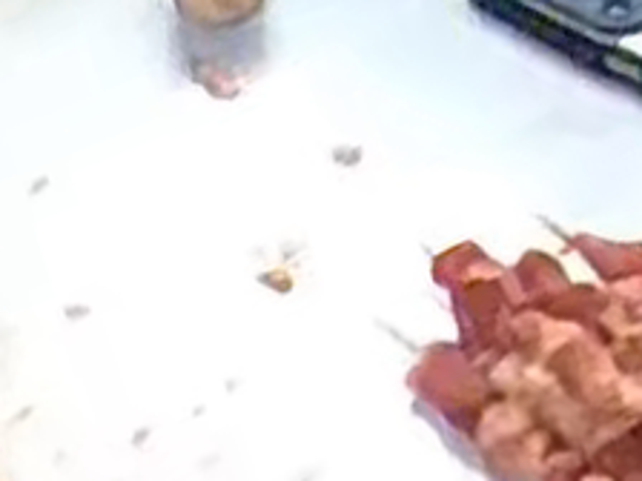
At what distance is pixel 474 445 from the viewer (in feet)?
1.639

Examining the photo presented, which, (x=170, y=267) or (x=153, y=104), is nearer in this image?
(x=170, y=267)

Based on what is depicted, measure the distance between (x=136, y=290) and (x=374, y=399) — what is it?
0.268ft

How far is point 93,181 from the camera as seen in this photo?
60.2 centimetres

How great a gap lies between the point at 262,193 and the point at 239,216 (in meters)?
0.012

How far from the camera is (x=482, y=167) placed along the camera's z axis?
1.948 feet

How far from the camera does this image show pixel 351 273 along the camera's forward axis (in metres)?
0.559

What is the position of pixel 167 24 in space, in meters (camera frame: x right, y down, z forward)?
(-0.051, -0.072, 0.662)

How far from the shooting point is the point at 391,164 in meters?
0.600

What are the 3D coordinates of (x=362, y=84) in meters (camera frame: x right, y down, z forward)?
(0.013, -0.050, 0.633)

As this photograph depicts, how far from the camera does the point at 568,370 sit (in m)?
0.486

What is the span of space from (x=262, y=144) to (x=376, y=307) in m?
0.091

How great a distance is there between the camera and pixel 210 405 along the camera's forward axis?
1.699 feet

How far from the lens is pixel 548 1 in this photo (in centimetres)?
64.3

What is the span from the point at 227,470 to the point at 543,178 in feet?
0.476

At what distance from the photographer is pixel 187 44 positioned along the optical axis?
0.655 meters

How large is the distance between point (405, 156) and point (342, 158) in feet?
0.062

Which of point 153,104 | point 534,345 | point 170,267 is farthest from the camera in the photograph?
point 153,104

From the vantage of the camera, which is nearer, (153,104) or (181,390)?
(181,390)

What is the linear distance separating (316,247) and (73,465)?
106 mm

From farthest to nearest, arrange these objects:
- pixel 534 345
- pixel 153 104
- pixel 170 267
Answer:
pixel 153 104
pixel 170 267
pixel 534 345

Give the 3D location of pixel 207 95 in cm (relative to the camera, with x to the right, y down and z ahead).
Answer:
(-3.6, -4.6, 63.7)
